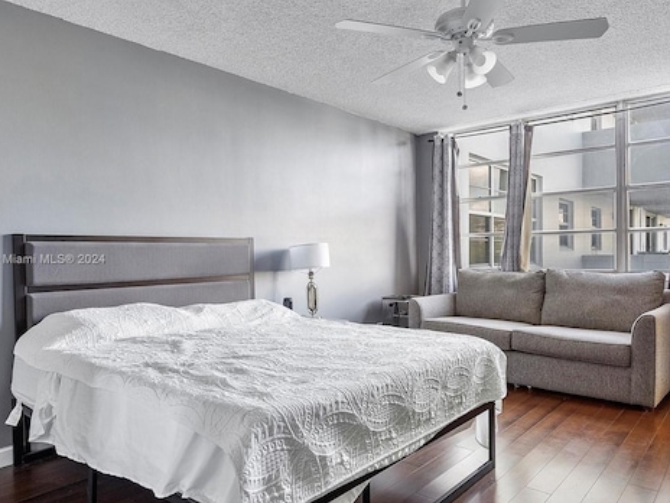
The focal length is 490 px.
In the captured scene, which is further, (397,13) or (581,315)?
(581,315)

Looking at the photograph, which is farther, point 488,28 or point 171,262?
point 171,262

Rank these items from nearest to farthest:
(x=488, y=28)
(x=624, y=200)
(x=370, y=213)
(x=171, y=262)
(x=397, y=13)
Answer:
(x=488, y=28), (x=397, y=13), (x=171, y=262), (x=624, y=200), (x=370, y=213)

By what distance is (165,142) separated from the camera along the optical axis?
3560 mm

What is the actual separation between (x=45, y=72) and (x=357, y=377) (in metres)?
2.60

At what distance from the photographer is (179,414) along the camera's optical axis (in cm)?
158

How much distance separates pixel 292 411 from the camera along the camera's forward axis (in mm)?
1518

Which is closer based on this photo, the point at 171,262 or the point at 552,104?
the point at 171,262

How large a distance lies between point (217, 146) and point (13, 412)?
215cm

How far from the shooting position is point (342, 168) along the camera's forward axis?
4887 mm

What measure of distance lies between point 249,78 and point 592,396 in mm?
3660

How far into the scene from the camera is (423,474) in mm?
2433

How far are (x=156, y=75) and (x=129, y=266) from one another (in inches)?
52.5

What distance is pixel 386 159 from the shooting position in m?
5.41

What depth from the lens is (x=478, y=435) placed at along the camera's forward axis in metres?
2.67

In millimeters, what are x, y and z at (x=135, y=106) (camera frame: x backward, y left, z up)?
(-3407, 1316, 964)

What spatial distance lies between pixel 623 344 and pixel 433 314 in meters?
1.76

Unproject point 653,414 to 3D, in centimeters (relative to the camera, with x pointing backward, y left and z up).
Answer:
(-316, -221, -113)

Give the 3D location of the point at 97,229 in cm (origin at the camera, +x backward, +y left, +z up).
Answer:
(-320, 147, 14)

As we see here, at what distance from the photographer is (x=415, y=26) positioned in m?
2.99

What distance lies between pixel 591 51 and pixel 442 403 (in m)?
2.72

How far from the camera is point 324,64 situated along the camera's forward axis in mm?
3680

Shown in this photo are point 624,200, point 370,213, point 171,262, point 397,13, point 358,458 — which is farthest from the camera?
point 370,213
